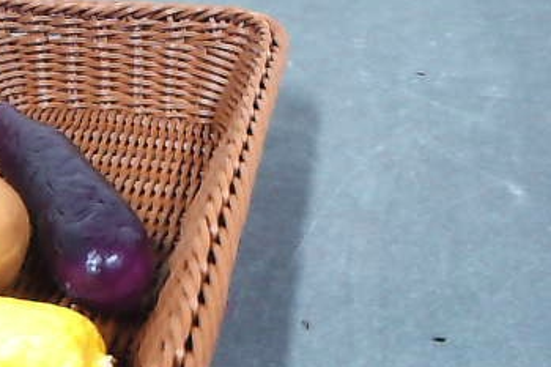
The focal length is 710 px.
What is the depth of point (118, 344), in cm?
27.3
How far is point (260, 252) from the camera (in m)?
0.329
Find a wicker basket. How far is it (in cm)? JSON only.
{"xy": [162, 90], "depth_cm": 39.8}
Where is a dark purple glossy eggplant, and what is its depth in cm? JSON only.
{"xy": [92, 237], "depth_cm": 25.3}
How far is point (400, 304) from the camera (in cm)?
30.2
